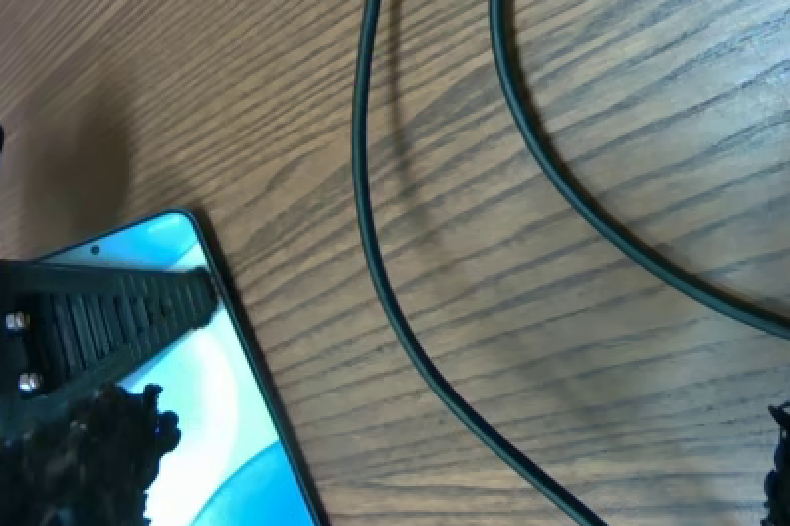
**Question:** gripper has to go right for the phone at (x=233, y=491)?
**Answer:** No.

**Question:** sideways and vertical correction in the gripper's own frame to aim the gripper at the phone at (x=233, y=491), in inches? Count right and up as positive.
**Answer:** [-3.8, -5.8]

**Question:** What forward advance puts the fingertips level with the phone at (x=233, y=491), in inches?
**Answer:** 4.4

